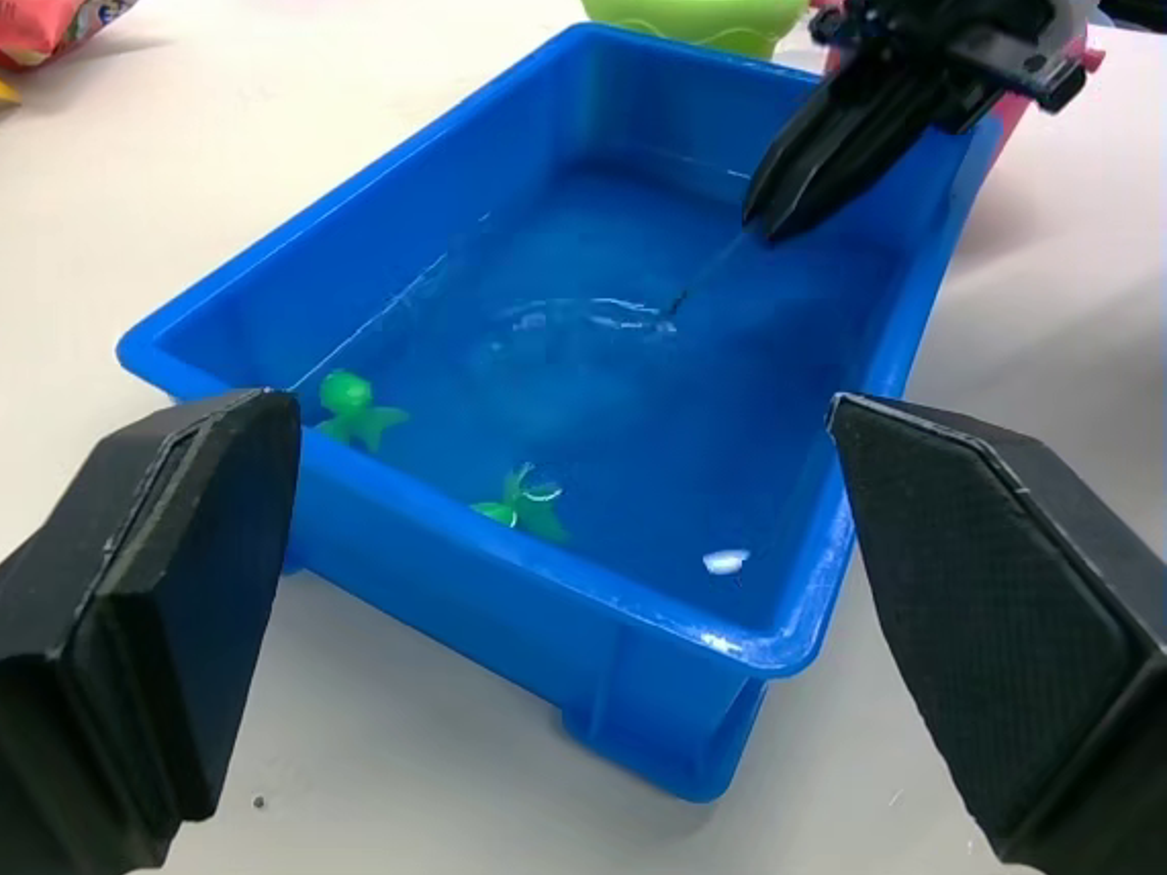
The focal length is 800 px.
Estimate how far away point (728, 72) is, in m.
0.335
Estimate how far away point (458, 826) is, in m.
0.189
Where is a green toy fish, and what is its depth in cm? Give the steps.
Pixel: (346, 395)
Edges: (319, 393), (390, 429)
Span in the image = √((390 − 319)² + (429 − 393)²) = 80 px
True span ≈ 2.7 cm
Depth = focal length × true span ÷ span in the image = 800 × 2.7 ÷ 80 = 27.0 cm
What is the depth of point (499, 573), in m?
0.177
